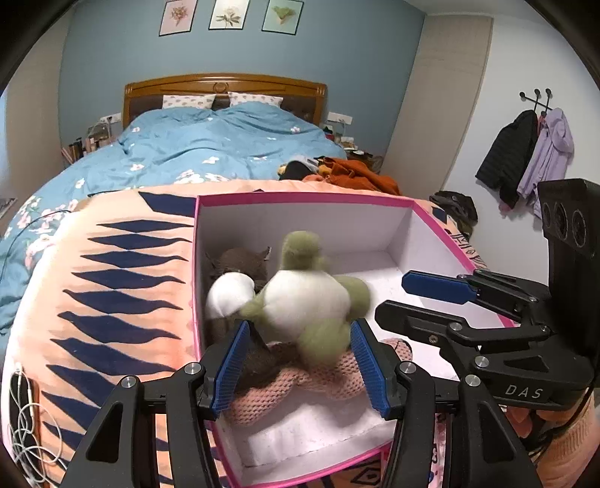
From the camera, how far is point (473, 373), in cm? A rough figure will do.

7 cm.

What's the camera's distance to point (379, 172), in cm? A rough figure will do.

225 cm.

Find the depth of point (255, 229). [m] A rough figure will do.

0.25 m.

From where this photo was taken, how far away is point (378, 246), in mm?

344 mm.

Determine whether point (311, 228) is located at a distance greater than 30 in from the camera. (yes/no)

No.

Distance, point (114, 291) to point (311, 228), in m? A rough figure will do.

0.26 m.

